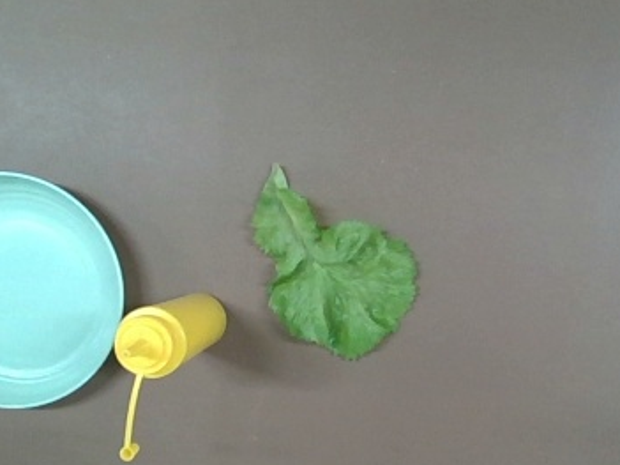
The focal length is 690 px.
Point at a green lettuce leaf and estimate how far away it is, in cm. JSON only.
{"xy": [341, 290], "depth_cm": 57.2}
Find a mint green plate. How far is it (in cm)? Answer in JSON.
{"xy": [4, 269], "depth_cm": 58.3}
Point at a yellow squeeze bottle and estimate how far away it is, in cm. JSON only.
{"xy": [165, 335], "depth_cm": 44.0}
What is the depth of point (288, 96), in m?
0.56
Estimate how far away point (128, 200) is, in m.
0.58
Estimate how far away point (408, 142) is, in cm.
56.7
